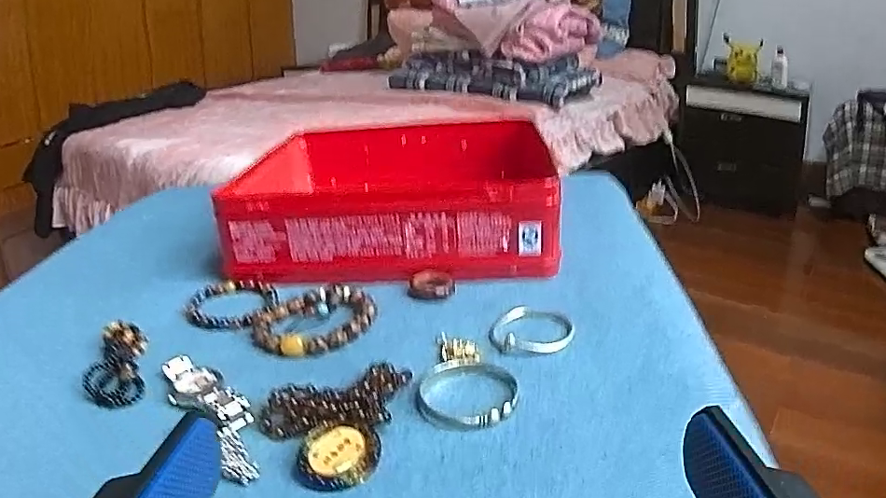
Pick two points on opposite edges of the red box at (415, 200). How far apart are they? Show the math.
Physical span ≈ 23.5 cm
Endpoints: (214, 206), (560, 197)
Span in pixels = √((560 − 214)² + (206 − 197)²) = 346 px
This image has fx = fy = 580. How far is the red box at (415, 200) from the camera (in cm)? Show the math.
Depth = focal length × physical span / span in pixels = 580 × 23.5 / 346 = 39.4 cm
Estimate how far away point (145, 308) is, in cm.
36.7
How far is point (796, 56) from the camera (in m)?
1.969
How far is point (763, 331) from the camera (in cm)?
121.1
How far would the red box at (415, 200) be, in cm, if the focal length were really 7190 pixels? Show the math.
Depth = focal length × physical span / span in pixels = 7190 × 23.5 / 346 = 488.3 cm
